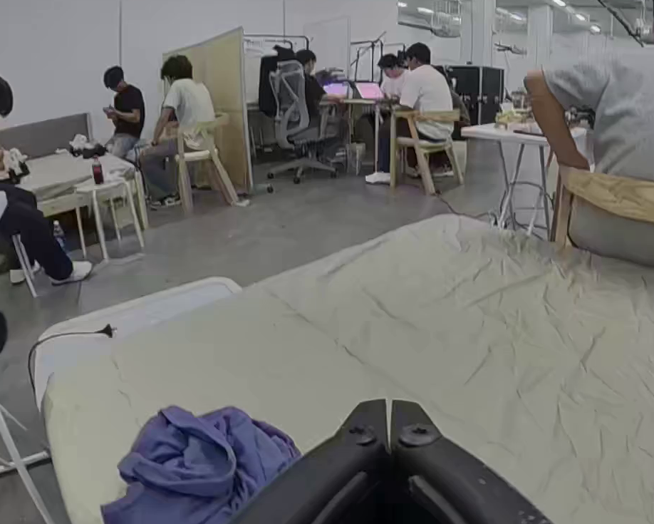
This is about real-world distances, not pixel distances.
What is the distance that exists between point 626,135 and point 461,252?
50.0 centimetres

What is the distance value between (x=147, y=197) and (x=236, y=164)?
2.663ft

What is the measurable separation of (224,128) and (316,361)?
3.024 m

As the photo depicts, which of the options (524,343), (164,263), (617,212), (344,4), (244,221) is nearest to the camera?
(524,343)

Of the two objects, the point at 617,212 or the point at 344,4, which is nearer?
the point at 617,212

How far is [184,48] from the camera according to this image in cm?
375.3

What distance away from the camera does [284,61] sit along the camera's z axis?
11.129ft

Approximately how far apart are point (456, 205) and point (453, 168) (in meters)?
0.830

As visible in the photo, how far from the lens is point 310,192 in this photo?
3.378 m

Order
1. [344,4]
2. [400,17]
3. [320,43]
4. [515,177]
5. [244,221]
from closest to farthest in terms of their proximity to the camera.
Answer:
[515,177], [244,221], [320,43], [344,4], [400,17]

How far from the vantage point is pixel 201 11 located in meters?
4.116

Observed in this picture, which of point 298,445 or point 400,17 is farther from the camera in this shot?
point 400,17

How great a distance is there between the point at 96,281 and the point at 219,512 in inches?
79.72

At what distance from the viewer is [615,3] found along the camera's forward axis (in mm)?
5312

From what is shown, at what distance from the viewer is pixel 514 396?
1.654 feet

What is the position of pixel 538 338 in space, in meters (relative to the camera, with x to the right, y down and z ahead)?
(0.352, 0.136, 0.614)

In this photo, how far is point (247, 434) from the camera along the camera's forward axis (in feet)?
1.327

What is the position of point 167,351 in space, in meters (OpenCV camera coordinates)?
(-0.275, 0.153, 0.659)

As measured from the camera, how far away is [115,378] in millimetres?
590

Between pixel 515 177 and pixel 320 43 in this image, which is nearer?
pixel 515 177

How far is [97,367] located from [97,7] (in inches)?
178.70

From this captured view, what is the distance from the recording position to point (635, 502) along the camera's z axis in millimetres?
308

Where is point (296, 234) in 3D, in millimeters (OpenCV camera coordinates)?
(-189, -169, 2496)
